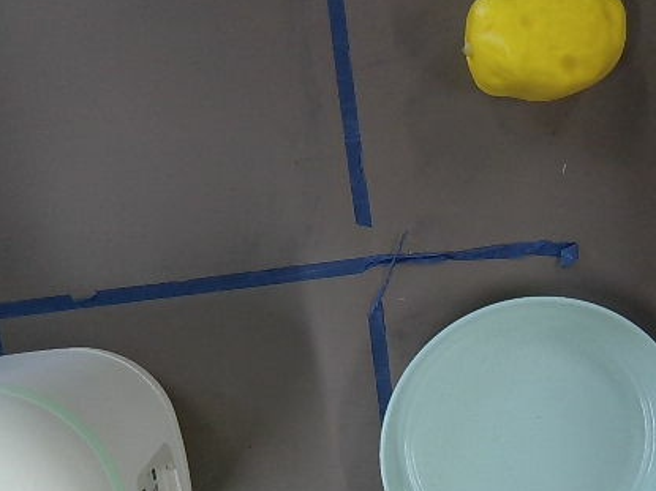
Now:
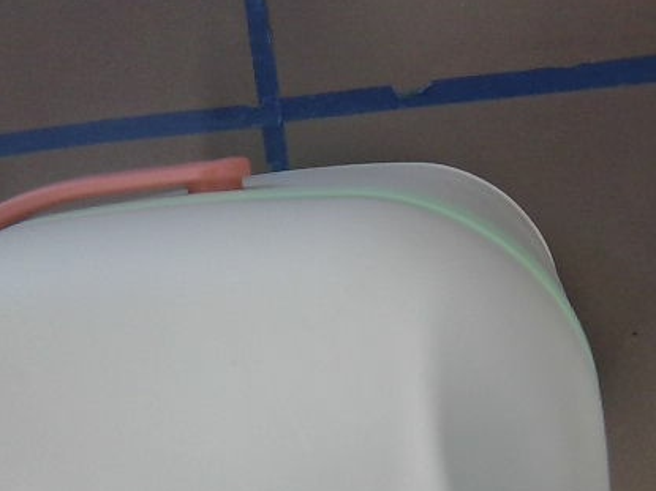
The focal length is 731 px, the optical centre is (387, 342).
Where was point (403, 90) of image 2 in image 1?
[78, 297]
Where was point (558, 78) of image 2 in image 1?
[177, 288]
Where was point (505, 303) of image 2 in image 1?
[47, 444]
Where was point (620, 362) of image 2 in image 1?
[243, 467]
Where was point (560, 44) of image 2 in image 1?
[175, 268]
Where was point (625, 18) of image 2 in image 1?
[212, 252]
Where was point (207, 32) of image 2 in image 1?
out of view
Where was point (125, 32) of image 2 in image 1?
out of view
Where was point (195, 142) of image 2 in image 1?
out of view
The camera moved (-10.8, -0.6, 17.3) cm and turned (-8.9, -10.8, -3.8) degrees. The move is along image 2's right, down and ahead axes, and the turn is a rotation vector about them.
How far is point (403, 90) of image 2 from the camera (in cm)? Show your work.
In image 1: (78, 297)
Lens distortion: small
Without the rotation = (78, 297) rotated by (8.9, 10.8, 3.8) degrees = (232, 171)
Shift in x = 232 - 403 = -171 px
Pixels from centre = 232 - 387 = -155 px
Depth = (focal length * move right - pixels from centre * move ahead) / shift = (731 * (-10.8) - (-155) * 17.3) / (-171) = (-7894.8 - (-2681.5)) / (-171) = -5213.3 / (-171) = 30.5 cm
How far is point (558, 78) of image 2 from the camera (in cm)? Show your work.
In image 1: (177, 288)
Lens distortion: small
Without the rotation = (177, 288) rotated by (8.9, 10.8, 3.8) degrees = (325, 166)
Shift in x = 325 - 558 = -233 px
Pixels from centre = 325 - 387 = -62 px
Depth = (focal length * move right - pixels from centre * move ahead) / shift = (731 * (-10.8) - (-62) * 17.3) / (-233) = (-7894.8 - (-1072.6)) / (-233) = -6822.2 / (-233) = 29.3 cm
